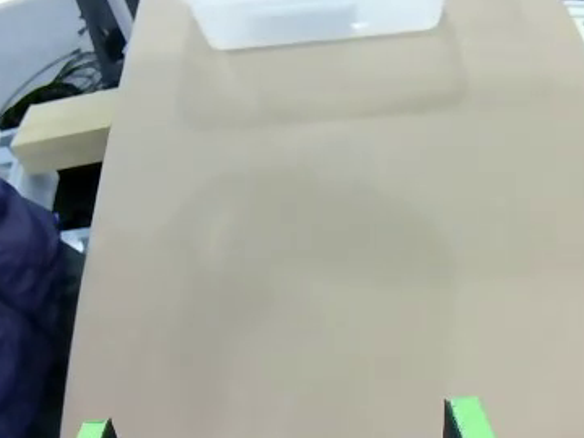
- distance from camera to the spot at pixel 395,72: 670 millimetres.
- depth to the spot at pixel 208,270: 558 millimetres.
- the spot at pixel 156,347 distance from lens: 520 millimetres.
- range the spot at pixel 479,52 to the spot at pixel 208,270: 415 millimetres.
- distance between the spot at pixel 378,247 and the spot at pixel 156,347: 227 millimetres.
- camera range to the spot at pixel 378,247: 549 millimetres.
